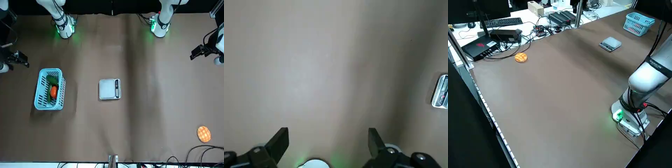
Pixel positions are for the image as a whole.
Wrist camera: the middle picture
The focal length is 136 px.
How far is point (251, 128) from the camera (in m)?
0.640
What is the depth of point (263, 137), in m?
0.651
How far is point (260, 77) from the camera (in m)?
0.579
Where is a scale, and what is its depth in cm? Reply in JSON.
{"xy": [441, 91], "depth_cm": 58.3}
